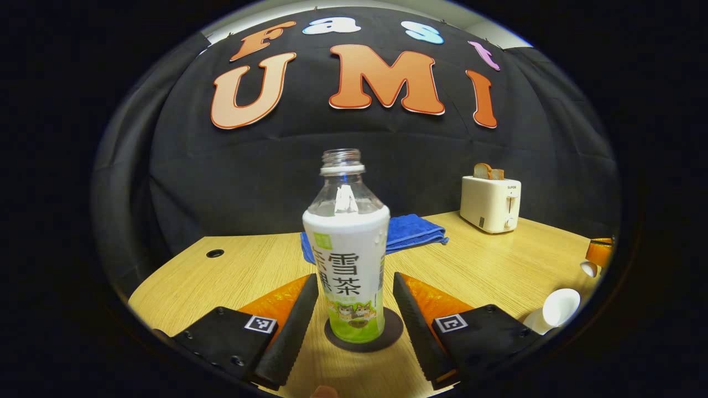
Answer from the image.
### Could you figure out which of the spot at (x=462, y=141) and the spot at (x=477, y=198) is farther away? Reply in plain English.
the spot at (x=462, y=141)

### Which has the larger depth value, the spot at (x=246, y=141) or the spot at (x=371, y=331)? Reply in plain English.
Probably the spot at (x=246, y=141).

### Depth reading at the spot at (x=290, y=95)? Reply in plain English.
40.9 centimetres or so.

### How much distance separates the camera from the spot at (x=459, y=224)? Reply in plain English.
Maybe 48.1 centimetres.

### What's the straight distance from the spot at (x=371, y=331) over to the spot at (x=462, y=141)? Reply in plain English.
Straight line: 69.3 centimetres.

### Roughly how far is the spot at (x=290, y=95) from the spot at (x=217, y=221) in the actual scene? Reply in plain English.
Estimated: 52.9 centimetres.

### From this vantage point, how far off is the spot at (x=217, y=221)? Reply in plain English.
It's roughly 48.3 centimetres from the lens.

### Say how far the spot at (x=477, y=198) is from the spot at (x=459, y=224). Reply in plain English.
Just about 10.9 centimetres.

